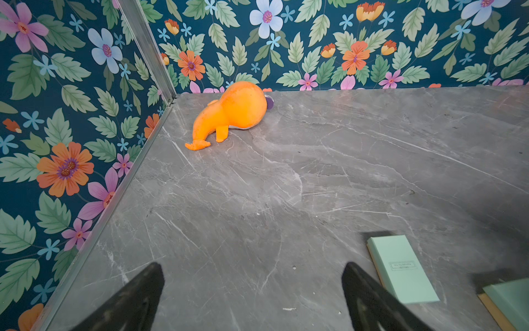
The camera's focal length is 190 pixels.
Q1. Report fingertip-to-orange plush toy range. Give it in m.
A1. Approximately 0.389 meters

